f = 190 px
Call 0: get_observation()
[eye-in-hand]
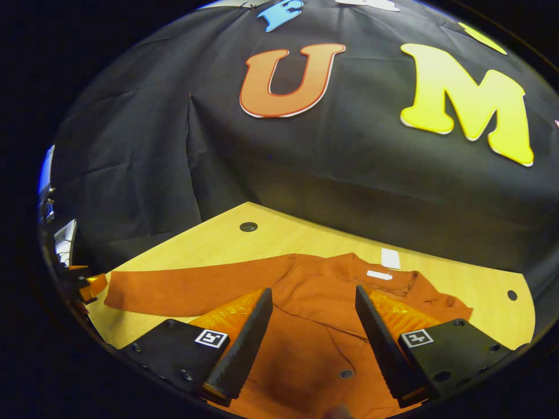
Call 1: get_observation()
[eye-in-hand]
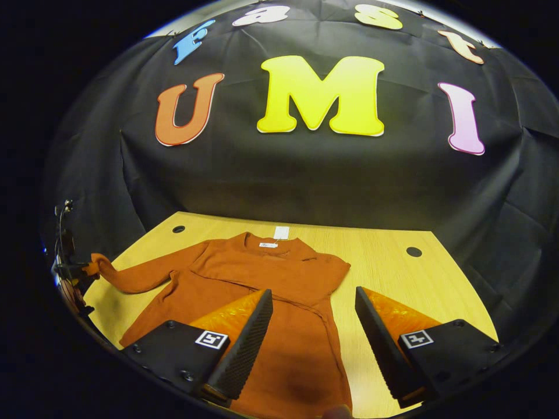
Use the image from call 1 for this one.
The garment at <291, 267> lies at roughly 434 mm from the camera.
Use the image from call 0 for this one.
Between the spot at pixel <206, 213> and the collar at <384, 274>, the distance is 688 mm.
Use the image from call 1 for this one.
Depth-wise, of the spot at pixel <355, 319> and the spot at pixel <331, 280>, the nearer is the spot at pixel <355, 319>.
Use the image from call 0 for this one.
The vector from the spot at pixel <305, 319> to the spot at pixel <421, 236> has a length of 365 mm.
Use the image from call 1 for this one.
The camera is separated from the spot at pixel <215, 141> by 536 mm.
